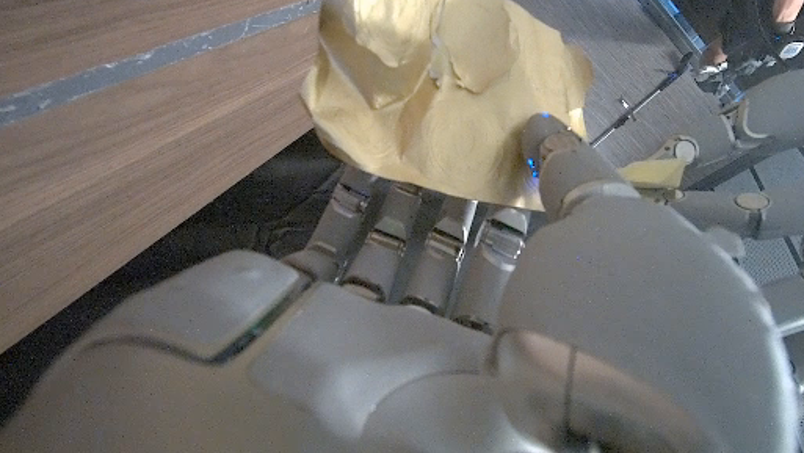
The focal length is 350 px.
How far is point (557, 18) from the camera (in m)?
1.83
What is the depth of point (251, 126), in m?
0.44
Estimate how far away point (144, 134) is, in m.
0.29
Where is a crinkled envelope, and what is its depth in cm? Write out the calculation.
Position in the image: (442, 65)
Endpoints: (320, 33), (582, 103)
Size in pixels = √((582 − 320)² + (103 − 33)²) = 271 px
Real size ≈ 10.1 cm
Distance from the camera = focal length × real size / size in pixels = 350 × 10.1 / 271 = 13.0 cm
